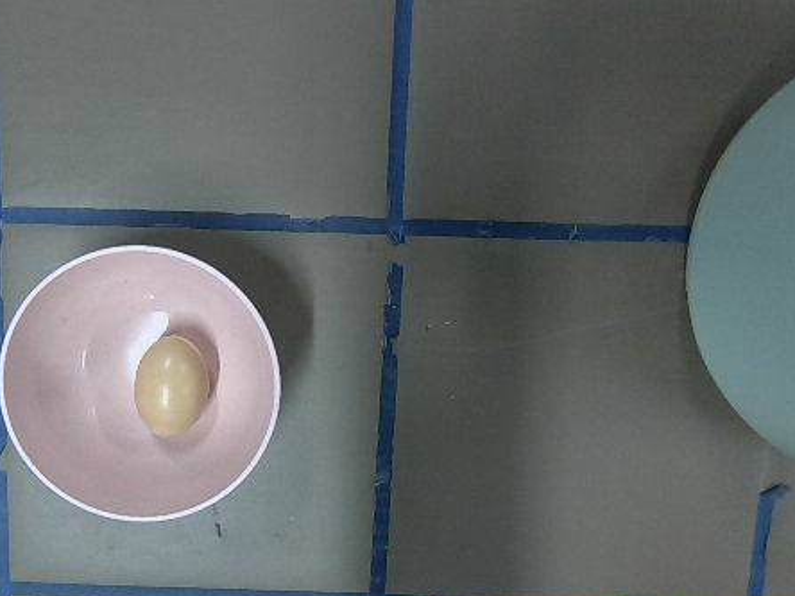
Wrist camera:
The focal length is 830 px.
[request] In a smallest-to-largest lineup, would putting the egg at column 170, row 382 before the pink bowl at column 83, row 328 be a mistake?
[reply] no
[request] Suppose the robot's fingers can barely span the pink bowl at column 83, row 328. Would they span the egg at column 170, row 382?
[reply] yes
